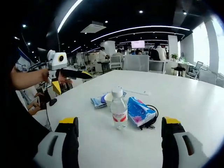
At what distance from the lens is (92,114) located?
37.2 cm

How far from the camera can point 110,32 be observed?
152.17 inches

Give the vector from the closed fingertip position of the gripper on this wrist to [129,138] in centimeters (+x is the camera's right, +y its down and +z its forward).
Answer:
(3.3, 15.3, 10.0)

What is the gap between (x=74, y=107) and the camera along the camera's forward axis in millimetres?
425

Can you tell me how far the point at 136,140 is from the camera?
0.218 metres

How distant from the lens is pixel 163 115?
0.301 metres

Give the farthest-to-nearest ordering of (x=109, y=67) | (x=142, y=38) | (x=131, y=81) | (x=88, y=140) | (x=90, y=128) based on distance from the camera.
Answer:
1. (x=142, y=38)
2. (x=109, y=67)
3. (x=131, y=81)
4. (x=90, y=128)
5. (x=88, y=140)

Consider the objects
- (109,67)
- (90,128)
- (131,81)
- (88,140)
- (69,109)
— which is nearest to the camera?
(88,140)

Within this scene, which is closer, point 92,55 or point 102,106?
point 102,106

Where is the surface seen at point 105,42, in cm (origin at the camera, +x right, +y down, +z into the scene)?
(-94.9, -342.8, 508.6)

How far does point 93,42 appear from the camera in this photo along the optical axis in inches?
206.75

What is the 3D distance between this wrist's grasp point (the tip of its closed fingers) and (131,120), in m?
0.227

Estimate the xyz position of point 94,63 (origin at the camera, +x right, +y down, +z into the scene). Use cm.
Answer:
(-164.8, -153.0, 483.6)

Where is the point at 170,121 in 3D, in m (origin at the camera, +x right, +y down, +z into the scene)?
(0.078, 0.053, 0.080)

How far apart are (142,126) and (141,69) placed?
1.114 m

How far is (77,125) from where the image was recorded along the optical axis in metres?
0.081

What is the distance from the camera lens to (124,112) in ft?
0.739

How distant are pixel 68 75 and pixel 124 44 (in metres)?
6.387

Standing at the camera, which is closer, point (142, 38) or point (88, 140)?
point (88, 140)

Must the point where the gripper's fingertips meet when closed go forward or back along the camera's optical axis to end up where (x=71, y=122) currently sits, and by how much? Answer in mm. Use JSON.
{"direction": "back", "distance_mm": 52}

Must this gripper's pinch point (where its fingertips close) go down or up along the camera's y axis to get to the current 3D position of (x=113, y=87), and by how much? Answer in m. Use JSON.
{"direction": "up", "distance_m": 0.037}

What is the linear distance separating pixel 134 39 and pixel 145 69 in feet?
17.439

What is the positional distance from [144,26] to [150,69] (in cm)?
315.6

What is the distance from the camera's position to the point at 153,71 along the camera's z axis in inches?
62.33

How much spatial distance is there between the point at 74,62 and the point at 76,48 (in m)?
1.257

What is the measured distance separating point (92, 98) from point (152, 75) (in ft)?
2.627

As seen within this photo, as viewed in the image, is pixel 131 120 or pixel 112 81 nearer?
pixel 131 120
